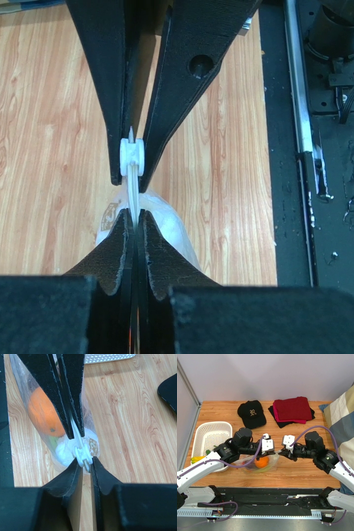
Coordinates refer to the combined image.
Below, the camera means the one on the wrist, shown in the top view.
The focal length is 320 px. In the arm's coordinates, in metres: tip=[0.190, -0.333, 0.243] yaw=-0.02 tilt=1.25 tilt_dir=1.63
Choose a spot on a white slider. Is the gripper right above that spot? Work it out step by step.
White slider: at (133, 155)
Where the gripper would land: (182, 268)
Gap right in the picture ~ 0.004 m
Gap up in the picture ~ 0.022 m
Picture right, in the arm's axes = (cos(yaw), sin(yaw)) = (cos(-0.02), sin(-0.02)) = (1.000, -0.020)
Picture up, in the arm's axes = (-sin(yaw), cos(yaw)) = (0.020, 1.000)
Move = gap right * picture right + gap up * picture up = 0.004 * (1.000, -0.020) + 0.022 * (0.020, 1.000) = (0.004, 0.022) m
Goal = tip + move = (0.190, -0.333) + (0.004, 0.022) = (0.194, -0.311) m
Distance to move = sqrt(0.004**2 + 0.022**2) = 0.022 m
Lined up (within 0.02 m)? 0.022 >= 0.02, so no
